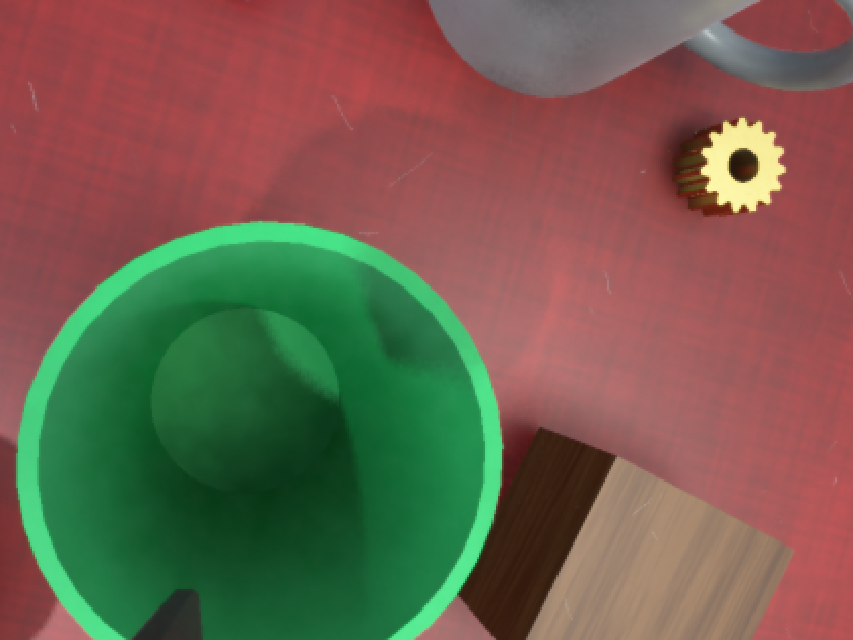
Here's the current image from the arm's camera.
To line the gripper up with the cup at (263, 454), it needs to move 6 cm to the left.
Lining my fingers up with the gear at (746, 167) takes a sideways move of 8 cm to the right.
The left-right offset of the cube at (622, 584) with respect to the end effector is 3 cm to the right.
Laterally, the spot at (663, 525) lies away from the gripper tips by 4 cm to the right.
